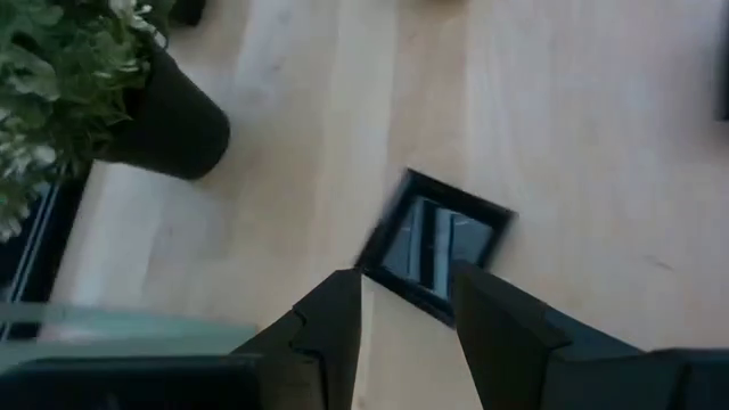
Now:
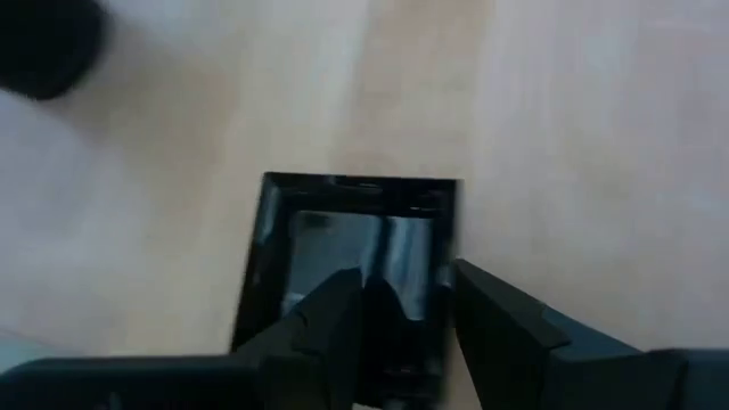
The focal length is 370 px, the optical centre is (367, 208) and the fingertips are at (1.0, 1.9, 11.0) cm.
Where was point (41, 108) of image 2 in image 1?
[193, 186]
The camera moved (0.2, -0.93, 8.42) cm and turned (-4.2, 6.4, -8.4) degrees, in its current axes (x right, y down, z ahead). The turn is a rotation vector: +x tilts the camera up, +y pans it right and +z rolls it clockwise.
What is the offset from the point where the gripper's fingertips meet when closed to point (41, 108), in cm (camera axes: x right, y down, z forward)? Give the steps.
In image 1: (193, 186)
Lens distortion: small
Without the rotation = (193, 186) rotated by (4.2, -6.4, 8.4) degrees = (145, 126)
Shift in x = 145 - 41 = 104 px
Pixels from centre = 145 - 367 = -222 px
Depth = (focal length × move right - pixels from centre × move ahead) / shift = (370 × 0.2 - (-222) × 8.42) / 104 = (74 - (-1869.24)) / 104 = 1943.24 / 104 = 18.7 cm
Right of the camera ≈ -16.7 cm
Down from the camera ≈ -5.1 cm
Offset = (right, down, depth) - fingertips = (-16.7, -5.1, 18.7) - (1.0, 1.9, 11.0) = (-17.7, -7.0, 7.7) cm
Would closing now pinch that exact spot? no
